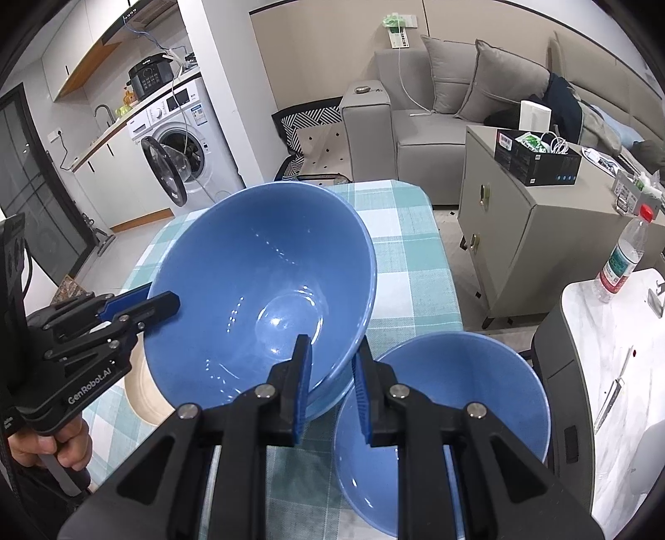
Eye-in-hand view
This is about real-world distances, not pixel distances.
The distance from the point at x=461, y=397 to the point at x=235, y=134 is 139.5 cm.
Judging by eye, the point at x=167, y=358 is 14.5 cm from the camera.
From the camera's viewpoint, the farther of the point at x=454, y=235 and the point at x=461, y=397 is the point at x=454, y=235.
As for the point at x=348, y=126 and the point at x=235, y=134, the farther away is the point at x=235, y=134.
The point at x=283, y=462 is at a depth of 21.6 cm.
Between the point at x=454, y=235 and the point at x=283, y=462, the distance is 102.2 cm.
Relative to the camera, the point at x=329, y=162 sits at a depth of 166.5 cm.
